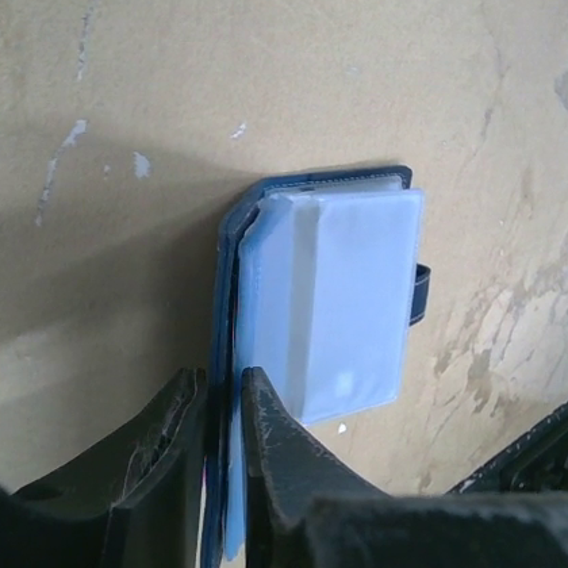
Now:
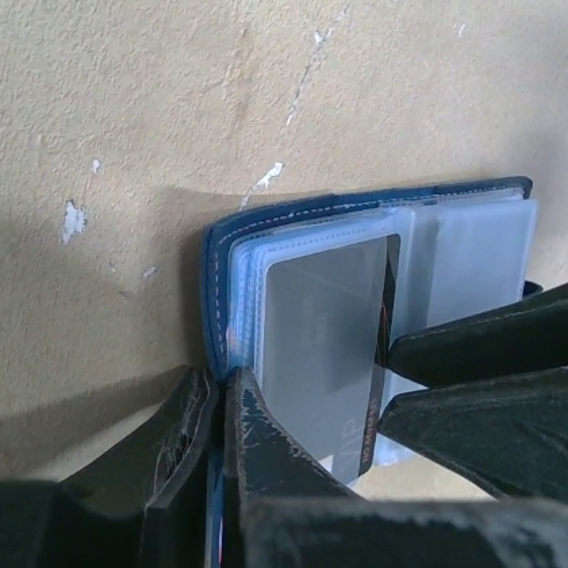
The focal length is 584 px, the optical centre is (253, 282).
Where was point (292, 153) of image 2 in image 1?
[95, 107]
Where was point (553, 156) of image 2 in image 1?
[433, 41]
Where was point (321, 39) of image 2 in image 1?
out of view
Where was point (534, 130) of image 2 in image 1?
[401, 20]
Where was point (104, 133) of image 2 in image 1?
out of view
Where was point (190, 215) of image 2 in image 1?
out of view
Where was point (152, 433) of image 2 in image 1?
on the gripper
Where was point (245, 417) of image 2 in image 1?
on the gripper
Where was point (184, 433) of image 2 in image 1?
on the gripper
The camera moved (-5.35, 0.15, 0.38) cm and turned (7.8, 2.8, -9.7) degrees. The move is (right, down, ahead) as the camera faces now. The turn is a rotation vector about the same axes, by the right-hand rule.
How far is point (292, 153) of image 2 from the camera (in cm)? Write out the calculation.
In image 1: (95, 107)
Lens distortion: small
With the camera's turn undone = (95, 107) rotated by (-7.8, -2.8, 9.7) degrees = (95, 163)
Shift in x = 95 − 292 = -197 px
Pixels from centre = 95 − 253 = -158 px
Depth = (focal length × move right − pixels from centre × move ahead) ÷ shift = (584 × (-5.35) − (-158) × 0.38) ÷ (-197) = (-3124.4 − (-60.04)) ÷ (-197) = -3064.36 ÷ (-197) = 15.6 cm
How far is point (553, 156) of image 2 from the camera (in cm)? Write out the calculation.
In image 1: (433, 41)
Lens distortion: small
With the camera's turn undone = (433, 41) rotated by (-7.8, -2.8, 9.7) degrees = (425, 161)
Shift in x = 425 − 553 = -128 px
Pixels from centre = 425 − 253 = 172 px
Depth = (focal length × move right − pixels from centre × move ahead) ÷ shift = (584 × (-5.35) − 172 × 0.38) ÷ (-128) = (-3124.4 − 65.36) ÷ (-128) = -3189.76 ÷ (-128) = 24.9 cm
